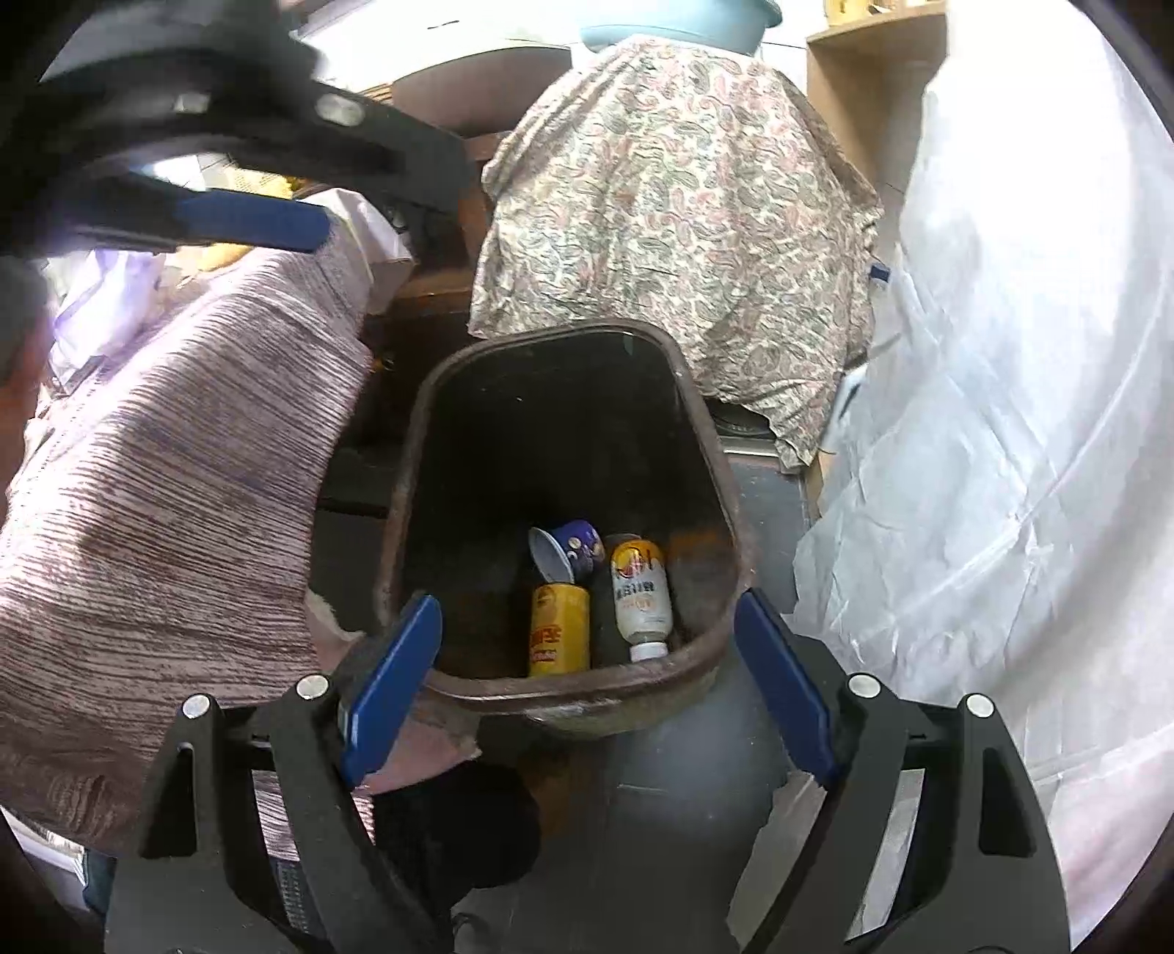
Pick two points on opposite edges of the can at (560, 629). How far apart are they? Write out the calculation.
Actual size ≈ 6.1 cm
Edge pixels: (530, 629), (588, 629)
Size in pixels = 588 - 530 = 58 px
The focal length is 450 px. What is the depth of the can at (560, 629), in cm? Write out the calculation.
Depth = focal length · actual size / size in pixels = 450 · 6.1 / 58 = 47.3 cm
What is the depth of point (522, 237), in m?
0.581
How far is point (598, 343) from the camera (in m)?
0.380
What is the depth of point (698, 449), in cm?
27.8
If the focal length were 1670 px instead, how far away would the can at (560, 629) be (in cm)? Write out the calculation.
Depth = focal length · actual size / size in pixels = 1670 · 6.1 / 58 = 175.6 cm
